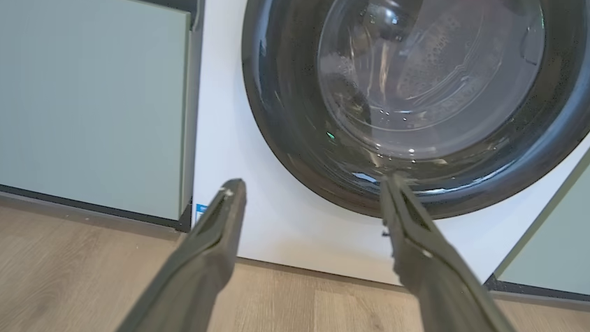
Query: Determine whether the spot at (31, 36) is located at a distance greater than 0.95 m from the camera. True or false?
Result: false
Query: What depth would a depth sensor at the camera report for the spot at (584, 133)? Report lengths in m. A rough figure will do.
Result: around 0.44 m
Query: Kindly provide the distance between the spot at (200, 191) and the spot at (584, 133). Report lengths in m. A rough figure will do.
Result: around 0.60 m
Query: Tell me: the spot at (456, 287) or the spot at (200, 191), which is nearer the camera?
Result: the spot at (456, 287)
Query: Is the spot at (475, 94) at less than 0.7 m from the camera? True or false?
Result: true
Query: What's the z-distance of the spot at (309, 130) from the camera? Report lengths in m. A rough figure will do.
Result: around 0.50 m
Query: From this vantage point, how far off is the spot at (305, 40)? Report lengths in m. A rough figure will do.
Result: around 0.43 m
